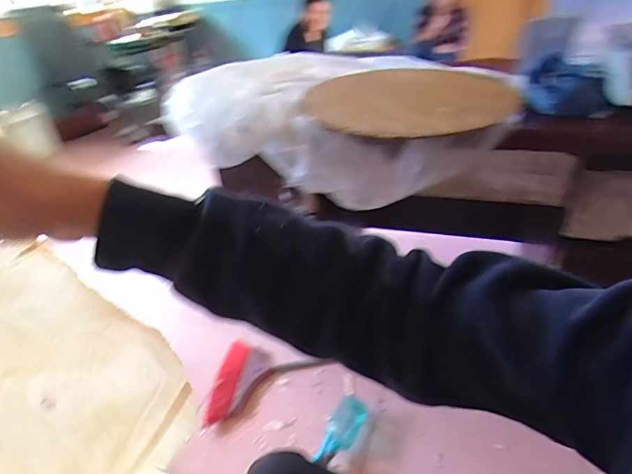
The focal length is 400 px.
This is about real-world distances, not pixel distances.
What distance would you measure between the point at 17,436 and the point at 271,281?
0.678ft

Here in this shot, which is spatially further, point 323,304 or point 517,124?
point 517,124

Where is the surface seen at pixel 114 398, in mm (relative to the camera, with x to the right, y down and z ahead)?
(-166, 133, 333)

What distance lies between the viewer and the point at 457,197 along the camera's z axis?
0.950m

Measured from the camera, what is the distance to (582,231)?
862 millimetres

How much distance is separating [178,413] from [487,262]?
0.299 m

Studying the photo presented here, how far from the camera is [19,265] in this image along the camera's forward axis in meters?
0.301

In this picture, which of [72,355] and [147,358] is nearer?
[72,355]

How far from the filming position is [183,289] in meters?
0.298

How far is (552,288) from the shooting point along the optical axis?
270 millimetres

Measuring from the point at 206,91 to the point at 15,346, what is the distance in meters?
0.715

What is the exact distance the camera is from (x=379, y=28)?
2.329m

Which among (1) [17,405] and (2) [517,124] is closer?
(1) [17,405]

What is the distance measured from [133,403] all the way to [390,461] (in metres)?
0.842

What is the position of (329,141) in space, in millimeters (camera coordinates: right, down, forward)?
(26, -184, 778)

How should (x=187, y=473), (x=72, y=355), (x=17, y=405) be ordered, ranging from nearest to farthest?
1. (x=17, y=405)
2. (x=72, y=355)
3. (x=187, y=473)

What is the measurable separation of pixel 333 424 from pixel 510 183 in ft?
2.369

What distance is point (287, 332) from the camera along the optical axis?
312 millimetres

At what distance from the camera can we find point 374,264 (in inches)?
11.85

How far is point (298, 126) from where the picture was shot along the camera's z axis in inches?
31.38

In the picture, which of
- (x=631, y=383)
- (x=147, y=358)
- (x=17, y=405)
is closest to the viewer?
(x=631, y=383)

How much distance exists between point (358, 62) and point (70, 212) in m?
1.021

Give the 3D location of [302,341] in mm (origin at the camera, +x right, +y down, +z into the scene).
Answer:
(-11, 82, 317)
